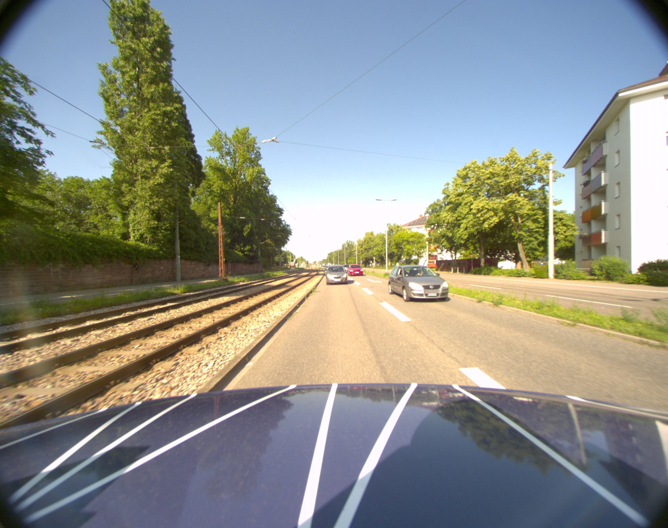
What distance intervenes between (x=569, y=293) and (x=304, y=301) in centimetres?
1444

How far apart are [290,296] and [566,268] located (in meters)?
22.2

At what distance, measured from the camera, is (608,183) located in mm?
21138

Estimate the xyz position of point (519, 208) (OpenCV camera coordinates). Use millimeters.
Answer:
(17780, -5551, 22610)

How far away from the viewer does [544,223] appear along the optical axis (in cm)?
2129

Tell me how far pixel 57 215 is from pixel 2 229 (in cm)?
5243

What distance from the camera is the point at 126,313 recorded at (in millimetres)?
8269

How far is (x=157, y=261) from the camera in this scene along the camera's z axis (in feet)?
63.8

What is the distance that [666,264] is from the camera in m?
13.8

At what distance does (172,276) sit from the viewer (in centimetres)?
2131

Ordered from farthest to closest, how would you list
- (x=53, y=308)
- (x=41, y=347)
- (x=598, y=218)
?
(x=598, y=218) > (x=53, y=308) > (x=41, y=347)

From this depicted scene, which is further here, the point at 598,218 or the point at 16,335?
the point at 598,218

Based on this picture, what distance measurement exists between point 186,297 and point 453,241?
102 feet

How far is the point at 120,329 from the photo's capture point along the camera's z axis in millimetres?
6297

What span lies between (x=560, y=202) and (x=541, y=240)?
12.0ft

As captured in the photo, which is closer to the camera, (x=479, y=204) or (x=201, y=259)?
(x=479, y=204)

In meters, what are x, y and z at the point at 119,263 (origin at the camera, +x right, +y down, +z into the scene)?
(-14.84, -0.21, 16.10)

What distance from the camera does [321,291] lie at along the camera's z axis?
15397 mm

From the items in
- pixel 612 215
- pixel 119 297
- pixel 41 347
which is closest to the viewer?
pixel 41 347

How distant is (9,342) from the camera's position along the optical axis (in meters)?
5.33

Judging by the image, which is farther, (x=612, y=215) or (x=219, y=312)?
(x=612, y=215)

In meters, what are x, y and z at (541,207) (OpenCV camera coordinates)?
(19.46, -5.59, 22.11)

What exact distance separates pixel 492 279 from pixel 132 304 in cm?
2749
